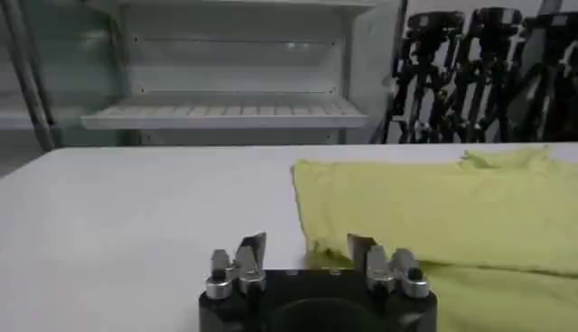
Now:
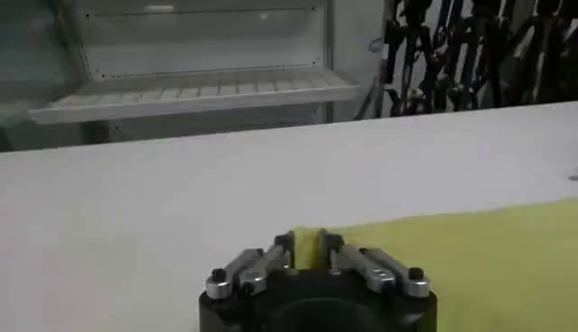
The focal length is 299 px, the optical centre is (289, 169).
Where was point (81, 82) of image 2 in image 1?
[124, 95]
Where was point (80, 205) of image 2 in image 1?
[132, 189]
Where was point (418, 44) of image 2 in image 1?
[428, 81]
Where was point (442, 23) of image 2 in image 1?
[448, 63]
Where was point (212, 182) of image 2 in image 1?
[232, 181]
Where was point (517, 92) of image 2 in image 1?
[525, 131]
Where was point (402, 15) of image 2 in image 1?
[413, 54]
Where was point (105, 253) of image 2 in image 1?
[151, 222]
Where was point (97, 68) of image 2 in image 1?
[139, 84]
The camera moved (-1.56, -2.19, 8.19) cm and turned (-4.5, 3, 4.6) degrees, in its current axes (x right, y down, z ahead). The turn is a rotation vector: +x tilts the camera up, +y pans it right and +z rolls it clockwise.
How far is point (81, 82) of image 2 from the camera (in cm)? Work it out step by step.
Same point in image 1: (124, 95)
Lens distortion: small
With the camera's turn undone = (124, 95) rotated by (4.5, -3, -4.6) degrees = (92, 82)
Shift in x = 92 - 81 = 11 px
Pixels from centre = 92 - 289 = -197 px
Depth = (focal length · move right - pixels from centre · move ahead) / shift = (299 · (-1.56) - (-197) · 8.19) / 11 = (-466.44 - (-1613.43)) / 11 = 1146.99 / 11 = 104.3 cm
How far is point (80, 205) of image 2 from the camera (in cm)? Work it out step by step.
Same point in image 1: (132, 189)
Lens distortion: small
With the camera's turn undone = (132, 189) rotated by (4.5, -3, -4.6) degrees = (113, 179)
Shift in x = 113 - 80 = 33 px
Pixels from centre = 113 - 289 = -176 px
Depth = (focal length · move right - pixels from centre · move ahead) / shift = (299 · (-1.56) - (-176) · 8.19) / 33 = (-466.44 - (-1441.44)) / 33 = 975 / 33 = 29.5 cm
